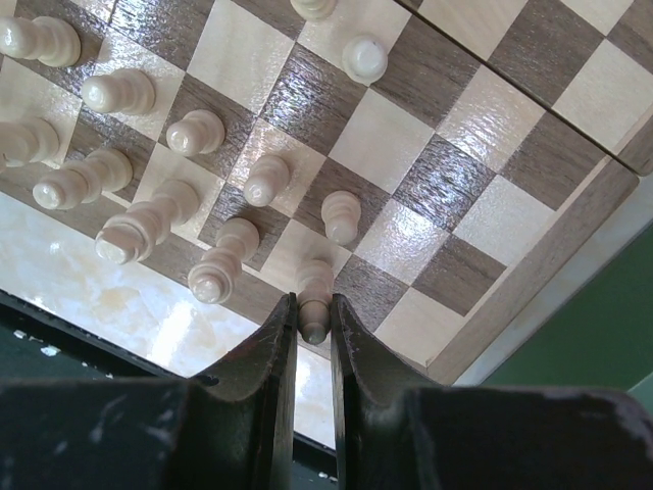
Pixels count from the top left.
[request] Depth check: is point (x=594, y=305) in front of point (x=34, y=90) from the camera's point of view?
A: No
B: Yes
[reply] A: No
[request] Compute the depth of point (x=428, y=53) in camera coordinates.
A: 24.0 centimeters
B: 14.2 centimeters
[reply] B: 14.2 centimeters
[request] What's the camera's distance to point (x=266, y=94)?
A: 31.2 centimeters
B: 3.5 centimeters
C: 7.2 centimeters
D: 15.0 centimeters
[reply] D: 15.0 centimeters
